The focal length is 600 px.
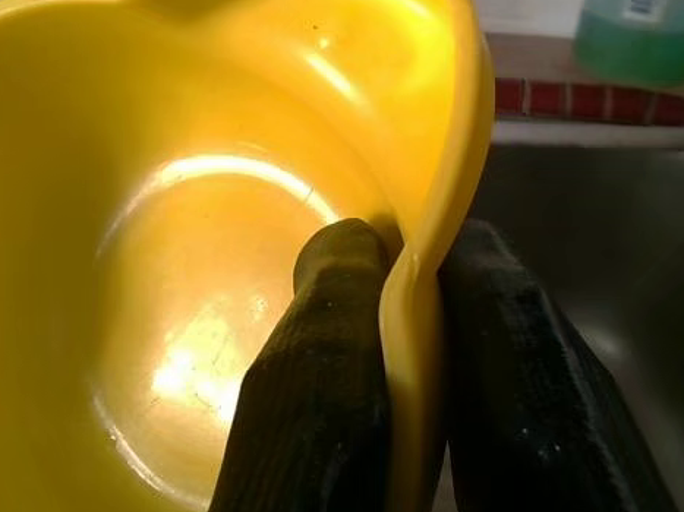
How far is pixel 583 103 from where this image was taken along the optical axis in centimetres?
27.0

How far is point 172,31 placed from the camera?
109mm

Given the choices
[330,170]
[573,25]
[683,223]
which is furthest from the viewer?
[573,25]

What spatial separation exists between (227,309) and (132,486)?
42 millimetres

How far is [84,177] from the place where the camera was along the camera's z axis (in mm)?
133

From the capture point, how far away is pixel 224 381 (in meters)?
0.126

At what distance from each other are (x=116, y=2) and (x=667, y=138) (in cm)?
23.0

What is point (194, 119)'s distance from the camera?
0.416 feet

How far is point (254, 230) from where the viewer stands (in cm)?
12.9

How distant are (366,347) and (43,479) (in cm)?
10.1

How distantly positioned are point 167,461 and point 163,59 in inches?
3.28

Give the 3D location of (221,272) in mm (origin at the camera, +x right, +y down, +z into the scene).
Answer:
(-26, 3, 130)

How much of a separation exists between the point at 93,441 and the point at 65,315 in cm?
2.9

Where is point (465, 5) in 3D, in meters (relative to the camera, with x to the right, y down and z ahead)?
(0.015, -0.031, 0.070)

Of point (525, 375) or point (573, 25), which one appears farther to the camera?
point (573, 25)

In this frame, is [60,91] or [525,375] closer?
[525,375]

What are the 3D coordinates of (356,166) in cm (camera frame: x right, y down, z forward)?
(0.3, -1.7, 11.0)

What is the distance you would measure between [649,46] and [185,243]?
0.795ft

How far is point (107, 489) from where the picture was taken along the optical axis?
0.128 m

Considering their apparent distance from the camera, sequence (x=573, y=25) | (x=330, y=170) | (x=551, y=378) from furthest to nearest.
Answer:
(x=573, y=25)
(x=330, y=170)
(x=551, y=378)

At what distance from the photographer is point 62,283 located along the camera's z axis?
0.450 feet

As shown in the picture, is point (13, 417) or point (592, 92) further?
point (592, 92)

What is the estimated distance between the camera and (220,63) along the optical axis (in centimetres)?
11.4
